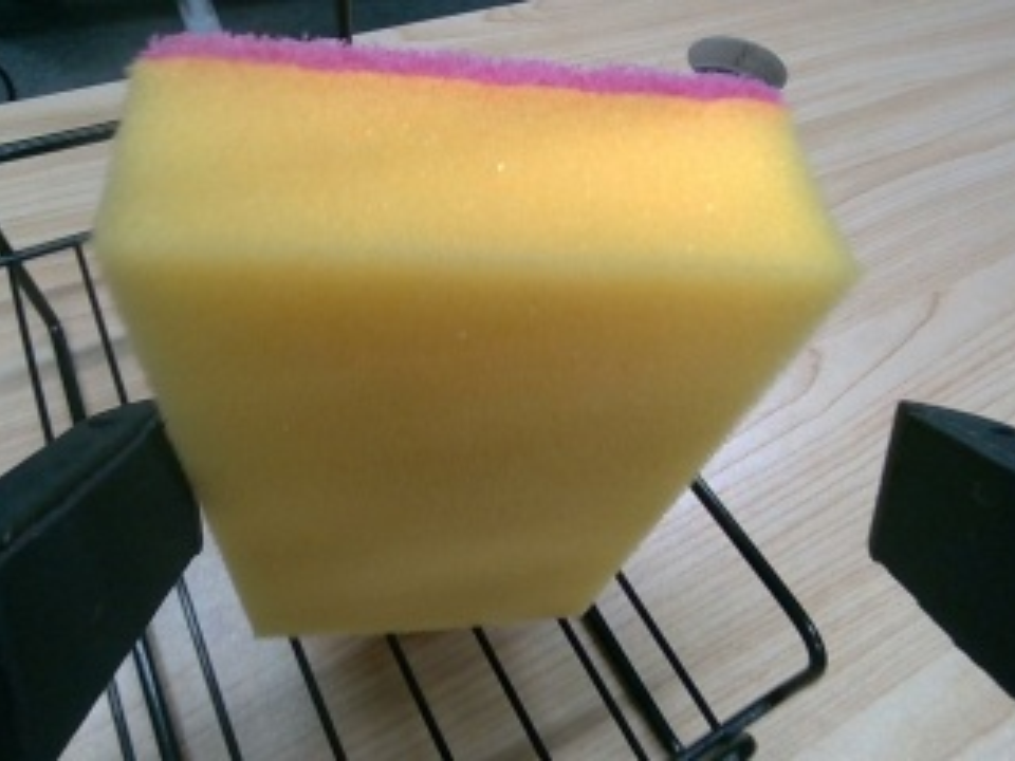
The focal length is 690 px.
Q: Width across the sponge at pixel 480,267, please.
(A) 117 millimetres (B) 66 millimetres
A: B
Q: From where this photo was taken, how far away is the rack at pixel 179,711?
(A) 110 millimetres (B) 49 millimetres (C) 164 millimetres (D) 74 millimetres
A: C
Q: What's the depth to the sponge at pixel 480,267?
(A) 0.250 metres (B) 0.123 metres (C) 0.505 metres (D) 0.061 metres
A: D
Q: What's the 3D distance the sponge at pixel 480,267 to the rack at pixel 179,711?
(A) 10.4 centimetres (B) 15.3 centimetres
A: B
